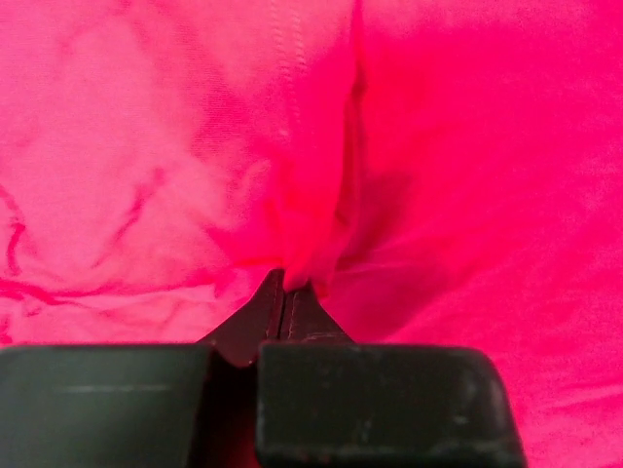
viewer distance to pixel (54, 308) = 20.6 centimetres
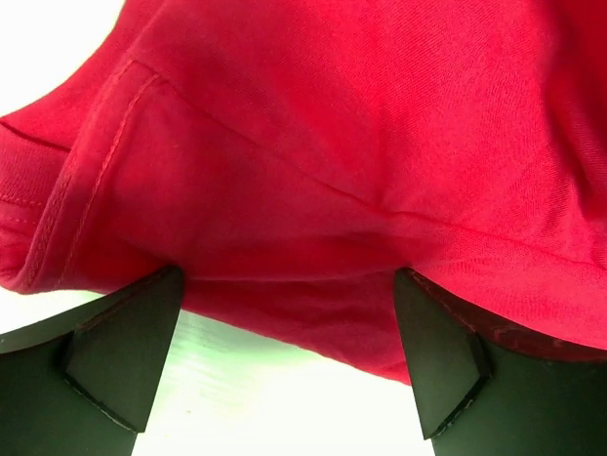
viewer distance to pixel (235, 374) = 17.8 centimetres
